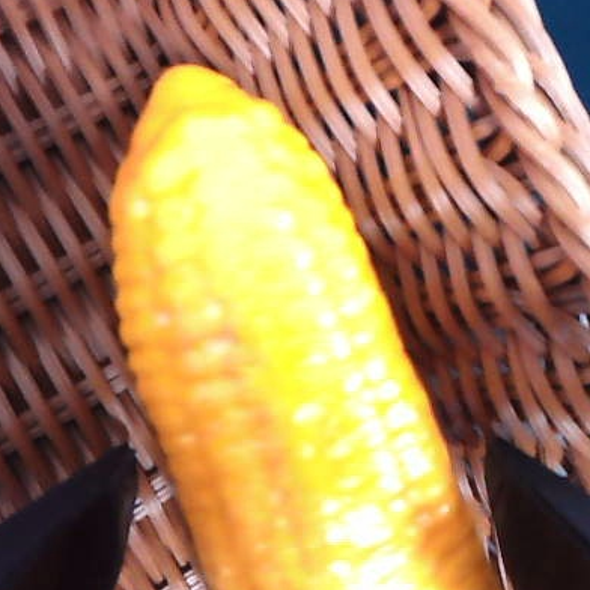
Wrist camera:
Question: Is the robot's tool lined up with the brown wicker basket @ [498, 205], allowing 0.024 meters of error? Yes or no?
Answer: no

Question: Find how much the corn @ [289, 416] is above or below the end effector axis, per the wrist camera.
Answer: In the eye-in-hand camera, the up/down gap between the gripper's aim and the corn @ [289, 416] is 0.019 meters up.

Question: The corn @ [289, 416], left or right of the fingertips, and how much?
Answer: The side offset from the fingertips to the corn @ [289, 416] works out to 0.005 meters left.

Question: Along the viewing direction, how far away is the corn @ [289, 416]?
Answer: The corn @ [289, 416] lies at roughly 0.100 meters from the camera.

